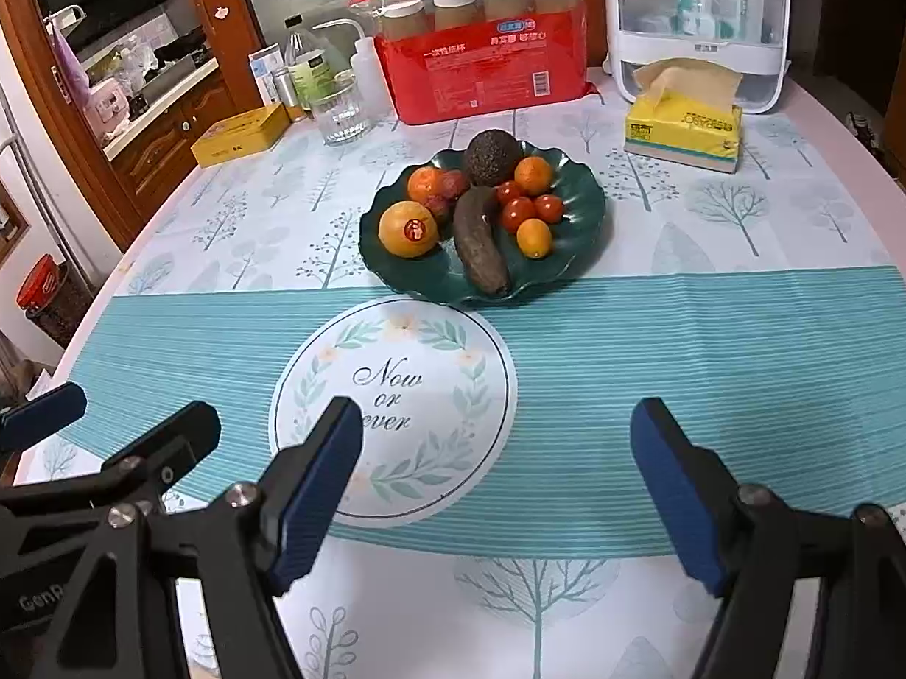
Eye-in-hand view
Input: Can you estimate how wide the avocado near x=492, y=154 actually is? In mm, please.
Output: 60 millimeters
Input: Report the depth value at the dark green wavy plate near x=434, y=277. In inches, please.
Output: 15.9 inches
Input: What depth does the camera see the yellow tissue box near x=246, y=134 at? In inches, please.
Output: 26.4 inches
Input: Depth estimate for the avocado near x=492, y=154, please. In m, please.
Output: 0.450 meters
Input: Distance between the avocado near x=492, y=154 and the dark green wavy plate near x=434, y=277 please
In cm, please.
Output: 14.5 centimeters
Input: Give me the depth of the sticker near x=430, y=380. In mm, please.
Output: 337 millimeters
